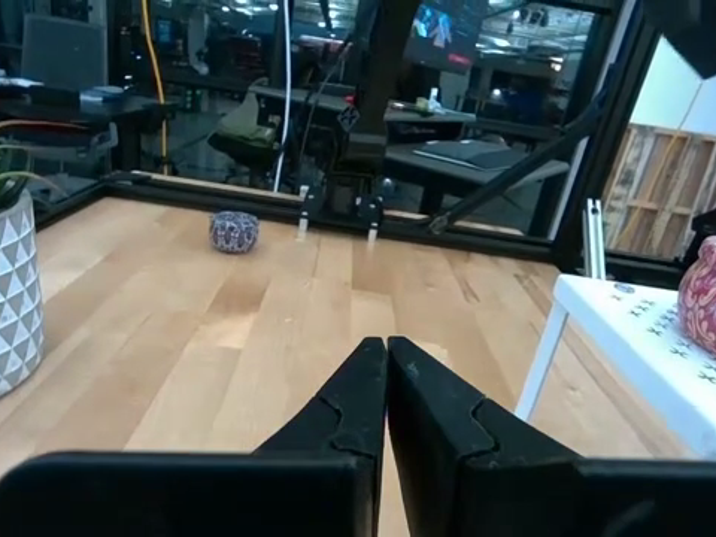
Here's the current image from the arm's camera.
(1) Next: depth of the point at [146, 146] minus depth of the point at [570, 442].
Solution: 2125 mm
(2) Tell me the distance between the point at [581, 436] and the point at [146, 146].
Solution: 2603 mm
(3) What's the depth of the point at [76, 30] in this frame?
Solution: 2830 mm
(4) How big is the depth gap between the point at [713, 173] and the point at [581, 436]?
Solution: 2984 mm
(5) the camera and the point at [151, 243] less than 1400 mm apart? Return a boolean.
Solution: true
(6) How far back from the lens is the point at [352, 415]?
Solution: 68 mm
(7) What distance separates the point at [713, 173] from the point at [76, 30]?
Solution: 4230 mm
